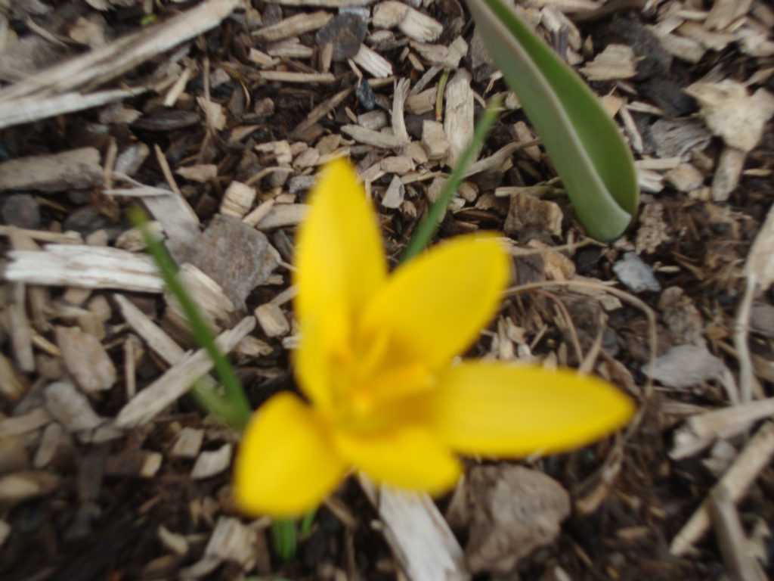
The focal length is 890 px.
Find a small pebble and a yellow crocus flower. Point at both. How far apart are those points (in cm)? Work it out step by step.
Small pebble: at (636, 273), depth ≈ 20.5 cm
Yellow crocus flower: at (401, 367), depth ≈ 14.9 cm
Difference across the image ≈ 5.7 cm
Depth difference = 20.5 − 14.9 = 5.6 cm
Distance = √(difference across the image² + depth difference²) = √(5.7² + 5.6²) = 8.0 cm
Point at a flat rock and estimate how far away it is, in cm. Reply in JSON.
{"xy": [511, 515], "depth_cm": 15.6}
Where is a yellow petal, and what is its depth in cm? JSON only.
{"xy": [333, 270], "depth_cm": 14.4}
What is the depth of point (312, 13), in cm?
22.6
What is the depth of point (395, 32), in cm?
23.1
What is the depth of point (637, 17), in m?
0.241
